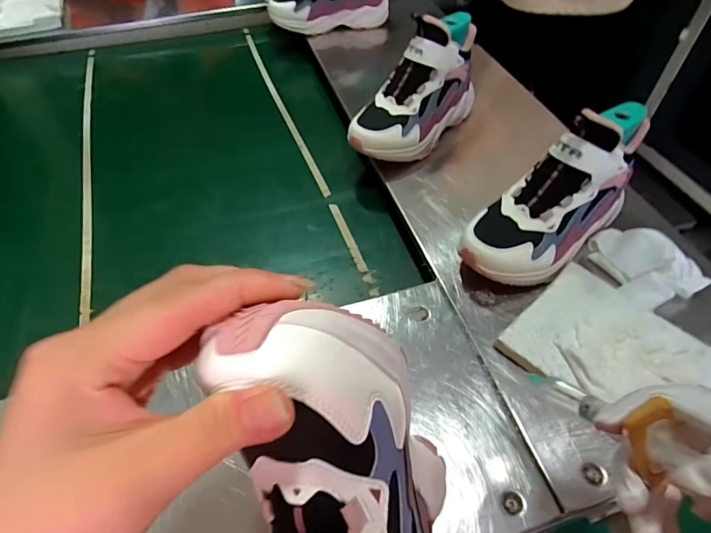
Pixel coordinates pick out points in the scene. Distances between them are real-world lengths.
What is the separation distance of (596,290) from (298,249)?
336 millimetres

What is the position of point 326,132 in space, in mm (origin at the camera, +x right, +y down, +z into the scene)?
(-48, -225, 727)

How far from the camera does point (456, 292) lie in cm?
45.6

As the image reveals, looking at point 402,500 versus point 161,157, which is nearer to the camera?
point 402,500

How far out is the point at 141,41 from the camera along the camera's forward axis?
36.42 inches

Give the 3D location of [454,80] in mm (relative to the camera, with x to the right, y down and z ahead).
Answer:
(133, -249, 579)

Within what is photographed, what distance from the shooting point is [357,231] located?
560mm

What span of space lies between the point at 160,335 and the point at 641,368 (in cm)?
39.1

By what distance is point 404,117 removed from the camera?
555 mm

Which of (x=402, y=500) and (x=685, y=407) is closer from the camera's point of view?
(x=402, y=500)

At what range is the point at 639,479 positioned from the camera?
0.224 metres

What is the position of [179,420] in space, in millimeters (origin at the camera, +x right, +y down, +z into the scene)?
(-60, 52, 146)

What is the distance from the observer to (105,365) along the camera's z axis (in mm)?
139

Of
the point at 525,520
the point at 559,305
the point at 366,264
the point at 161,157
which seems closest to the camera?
the point at 525,520

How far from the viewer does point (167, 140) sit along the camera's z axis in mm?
1043

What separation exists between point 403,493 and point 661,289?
15.24 inches

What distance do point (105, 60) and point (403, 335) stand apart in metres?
0.921

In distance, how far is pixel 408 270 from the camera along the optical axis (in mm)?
517

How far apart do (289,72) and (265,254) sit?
57.4cm

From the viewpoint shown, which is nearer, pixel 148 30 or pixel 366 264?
pixel 366 264

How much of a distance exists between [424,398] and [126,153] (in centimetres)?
95.7

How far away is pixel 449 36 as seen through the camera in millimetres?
531

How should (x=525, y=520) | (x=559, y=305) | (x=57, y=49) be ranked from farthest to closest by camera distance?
(x=57, y=49) > (x=559, y=305) > (x=525, y=520)
